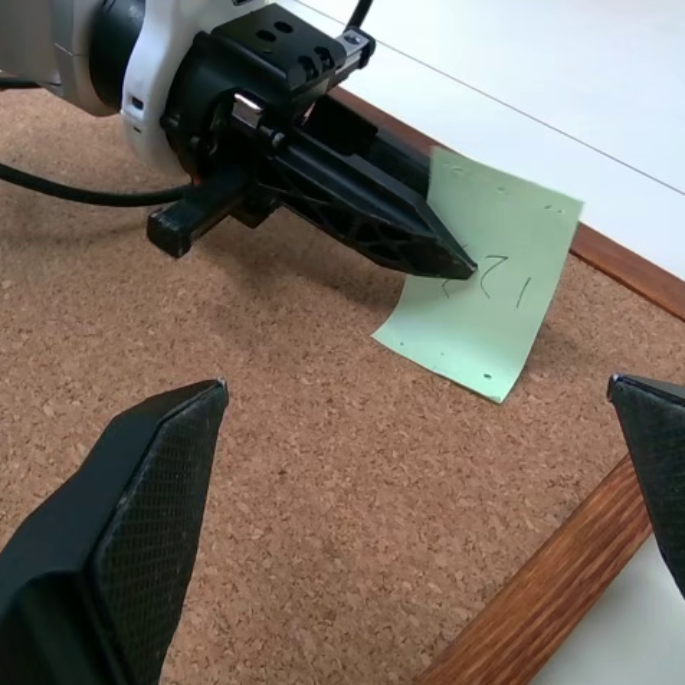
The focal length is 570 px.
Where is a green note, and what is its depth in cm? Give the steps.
Location: (471, 330)
Endpoints: (436, 371), (511, 176)
Apparent span = √((511 - 436)² + (371 - 176)²) = 209 px
Real span ≈ 6.7 cm
Depth = focal length · real span / apparent span = 570 · 6.7 / 209 = 18.3 cm
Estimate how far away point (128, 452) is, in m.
0.071
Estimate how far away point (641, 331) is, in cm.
20.4
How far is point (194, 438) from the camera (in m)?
0.087
